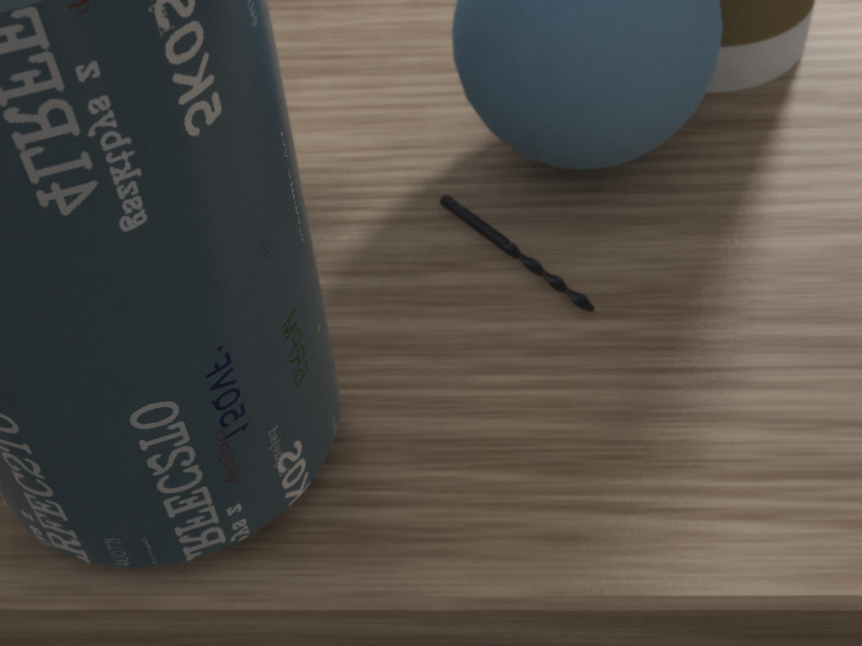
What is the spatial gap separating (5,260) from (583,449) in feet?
0.413

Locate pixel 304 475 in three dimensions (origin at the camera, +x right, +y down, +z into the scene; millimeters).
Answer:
(-25, 30, 221)

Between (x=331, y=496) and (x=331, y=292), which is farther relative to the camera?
(x=331, y=292)

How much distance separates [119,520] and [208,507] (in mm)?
16

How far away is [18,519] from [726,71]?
0.217 metres

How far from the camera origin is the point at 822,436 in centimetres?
23.3

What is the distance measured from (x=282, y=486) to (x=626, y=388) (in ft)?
0.259

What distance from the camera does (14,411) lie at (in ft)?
0.593

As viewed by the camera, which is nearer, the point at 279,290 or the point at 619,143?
the point at 279,290

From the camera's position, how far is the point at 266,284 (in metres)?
0.185

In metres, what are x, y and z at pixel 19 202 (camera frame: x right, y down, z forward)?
(-0.054, -0.016, 0.148)

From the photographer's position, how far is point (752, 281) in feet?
0.868

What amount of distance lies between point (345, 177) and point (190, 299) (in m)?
0.134

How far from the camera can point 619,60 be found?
25.0 centimetres

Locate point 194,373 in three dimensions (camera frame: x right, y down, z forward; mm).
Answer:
(-38, 8, 182)

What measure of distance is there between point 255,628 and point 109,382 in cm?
7.0

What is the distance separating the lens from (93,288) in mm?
161

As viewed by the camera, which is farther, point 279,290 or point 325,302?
point 325,302

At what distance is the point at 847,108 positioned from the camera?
30.8 cm

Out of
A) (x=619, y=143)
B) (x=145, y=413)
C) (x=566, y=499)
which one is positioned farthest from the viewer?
(x=619, y=143)

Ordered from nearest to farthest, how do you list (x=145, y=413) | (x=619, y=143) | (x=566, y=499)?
(x=145, y=413) < (x=566, y=499) < (x=619, y=143)

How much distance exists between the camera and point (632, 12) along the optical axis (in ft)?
0.812

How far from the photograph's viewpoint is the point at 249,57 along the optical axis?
16.2 centimetres
